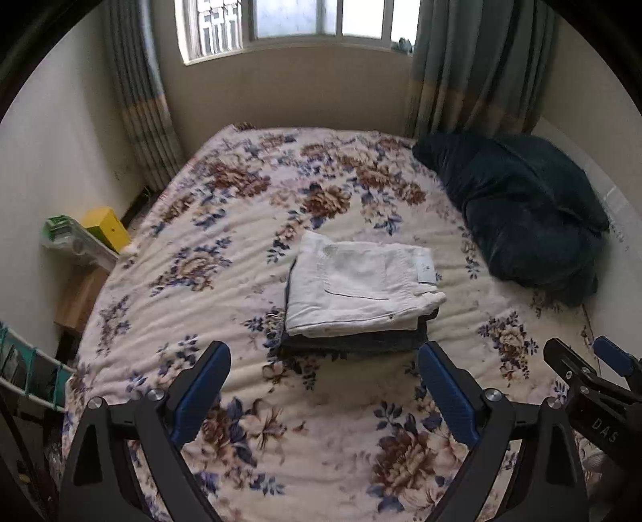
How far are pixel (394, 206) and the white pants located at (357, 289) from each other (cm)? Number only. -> 45.2
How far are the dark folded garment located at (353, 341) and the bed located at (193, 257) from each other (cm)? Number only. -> 48.8
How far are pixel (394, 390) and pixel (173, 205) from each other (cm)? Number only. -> 91.8
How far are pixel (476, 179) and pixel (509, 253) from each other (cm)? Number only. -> 29.1
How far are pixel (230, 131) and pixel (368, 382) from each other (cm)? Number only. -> 135.1
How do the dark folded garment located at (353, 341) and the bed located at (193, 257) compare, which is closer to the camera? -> dark folded garment
